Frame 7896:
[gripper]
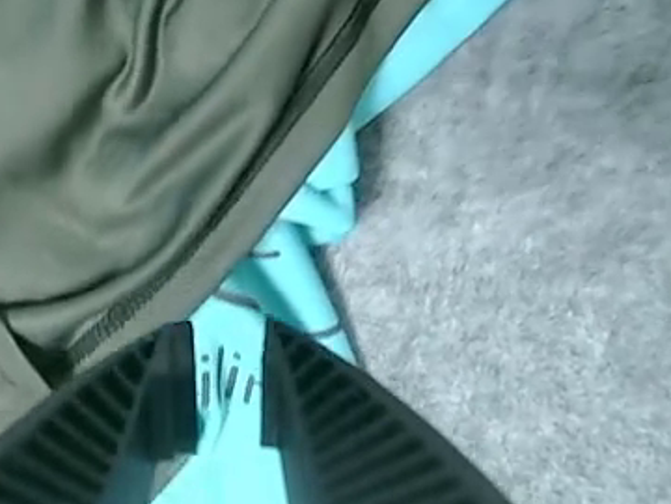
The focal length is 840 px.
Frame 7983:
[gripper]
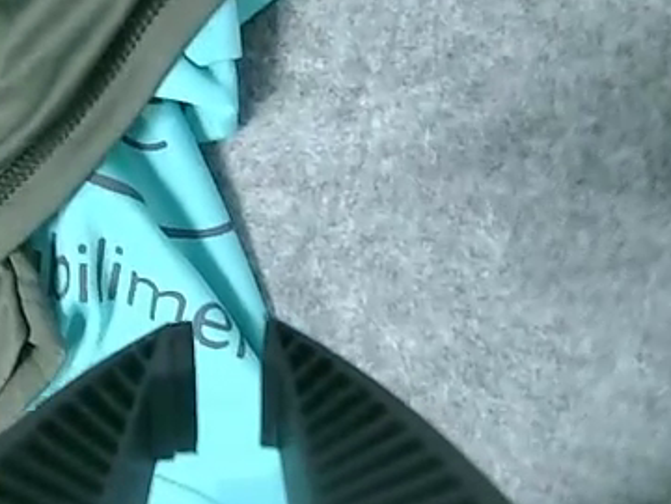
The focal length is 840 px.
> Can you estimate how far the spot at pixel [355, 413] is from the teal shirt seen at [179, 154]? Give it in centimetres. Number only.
14.4
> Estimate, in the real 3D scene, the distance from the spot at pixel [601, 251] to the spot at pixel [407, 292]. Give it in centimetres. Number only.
5.4
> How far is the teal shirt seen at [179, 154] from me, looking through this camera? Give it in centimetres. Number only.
23.6
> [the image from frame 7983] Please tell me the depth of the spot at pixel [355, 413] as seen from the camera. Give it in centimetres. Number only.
10.9
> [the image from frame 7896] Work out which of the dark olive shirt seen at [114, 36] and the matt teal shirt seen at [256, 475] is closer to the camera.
dark olive shirt
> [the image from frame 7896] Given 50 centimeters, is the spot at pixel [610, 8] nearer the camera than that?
yes
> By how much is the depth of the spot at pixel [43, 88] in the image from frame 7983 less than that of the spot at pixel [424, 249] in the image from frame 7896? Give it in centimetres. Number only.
5.6
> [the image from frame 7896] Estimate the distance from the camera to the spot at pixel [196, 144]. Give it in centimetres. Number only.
22.0
